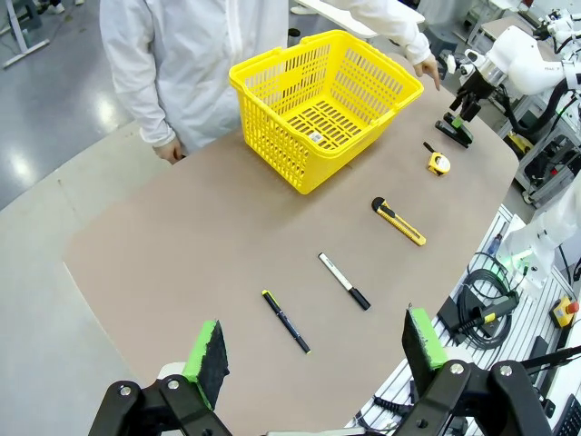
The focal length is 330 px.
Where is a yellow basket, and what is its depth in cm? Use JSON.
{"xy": [321, 97], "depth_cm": 81.2}
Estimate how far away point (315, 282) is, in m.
0.60
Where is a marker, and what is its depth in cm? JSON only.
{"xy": [349, 288], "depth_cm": 59.4}
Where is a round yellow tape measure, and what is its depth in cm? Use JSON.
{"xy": [438, 163], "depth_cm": 76.7}
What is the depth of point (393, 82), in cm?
67.6
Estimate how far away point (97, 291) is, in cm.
51.3
